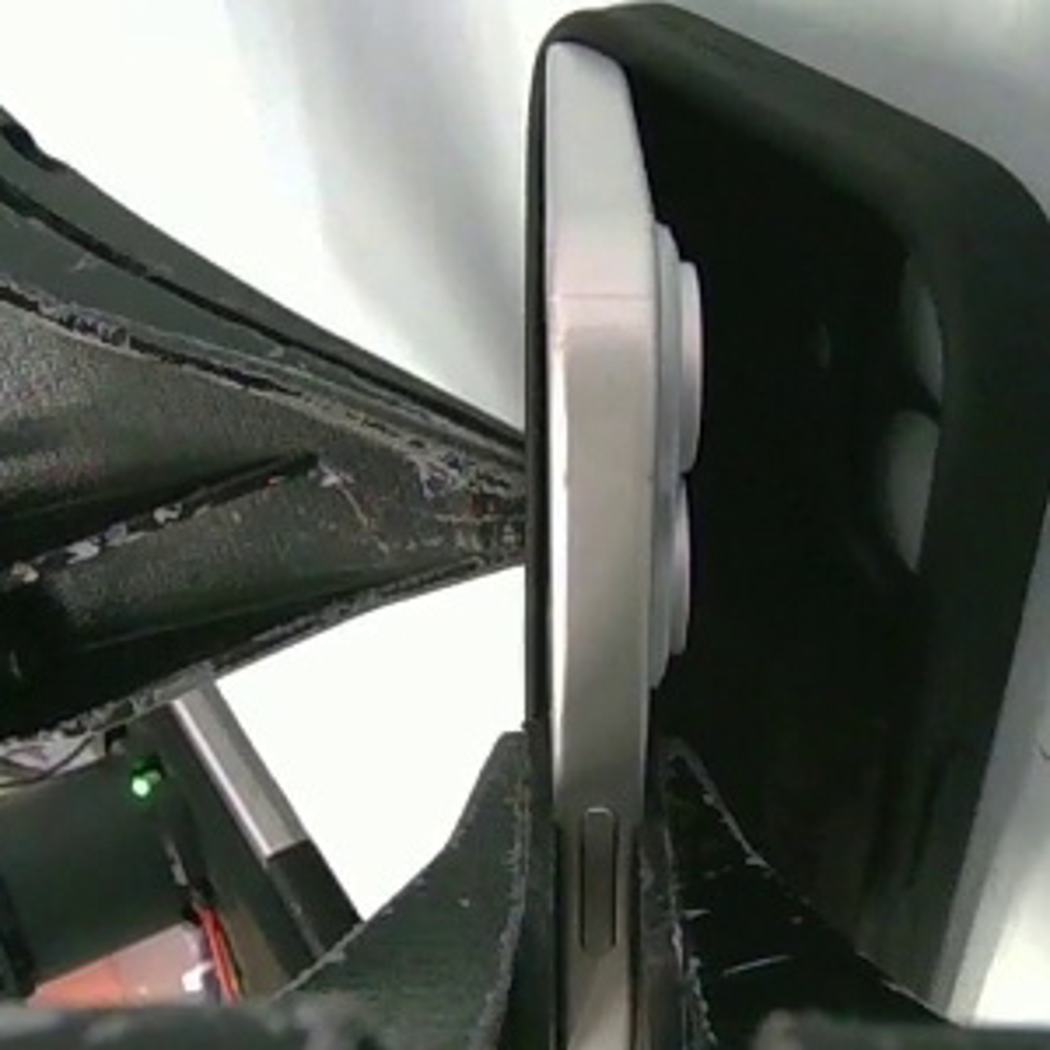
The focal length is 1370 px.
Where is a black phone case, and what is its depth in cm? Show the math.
Location: (838, 677)
Endpoints: (796, 65), (936, 986)
Size in the image = √((936 − 796)² + (986 − 65)²) = 932 px
True size ≈ 9.4 cm
Distance = focal length × true size ÷ size in the image = 1370 × 9.4 ÷ 932 = 13.8 cm
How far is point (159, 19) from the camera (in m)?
0.270
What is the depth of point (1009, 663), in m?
0.126
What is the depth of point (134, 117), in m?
0.303
